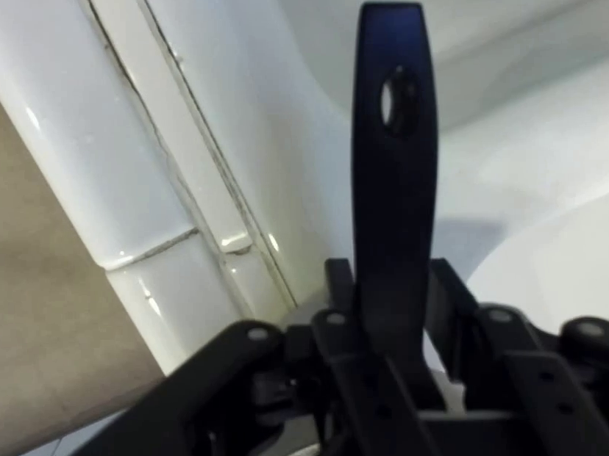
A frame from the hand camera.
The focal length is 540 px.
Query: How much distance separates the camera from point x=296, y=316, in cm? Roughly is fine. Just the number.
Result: 19
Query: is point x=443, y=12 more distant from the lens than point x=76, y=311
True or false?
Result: False.
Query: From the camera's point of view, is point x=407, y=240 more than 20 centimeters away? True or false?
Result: False.
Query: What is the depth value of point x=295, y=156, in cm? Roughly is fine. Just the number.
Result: 18
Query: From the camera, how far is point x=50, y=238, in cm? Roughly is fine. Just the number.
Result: 115
